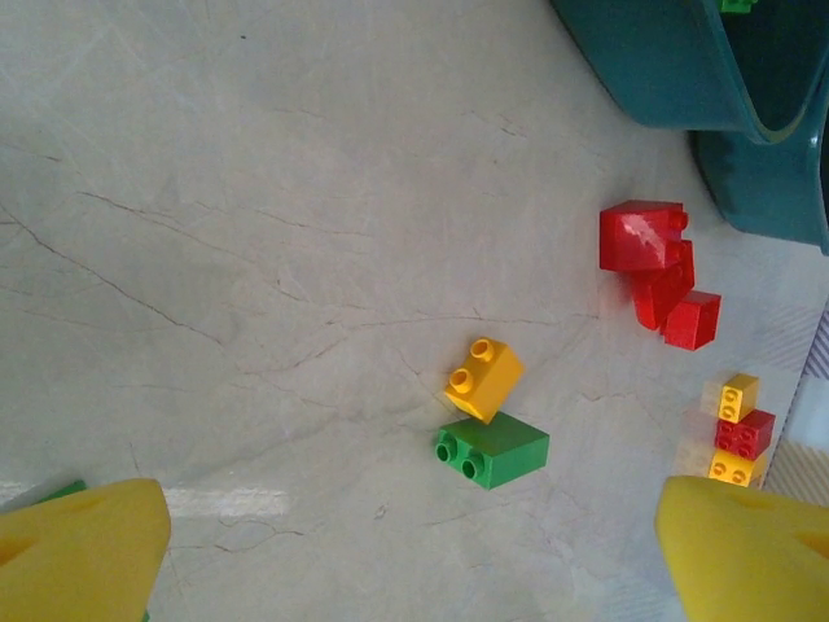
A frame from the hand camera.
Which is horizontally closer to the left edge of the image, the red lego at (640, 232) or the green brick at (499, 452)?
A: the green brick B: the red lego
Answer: A
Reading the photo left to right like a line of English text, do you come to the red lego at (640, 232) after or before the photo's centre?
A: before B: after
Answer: B
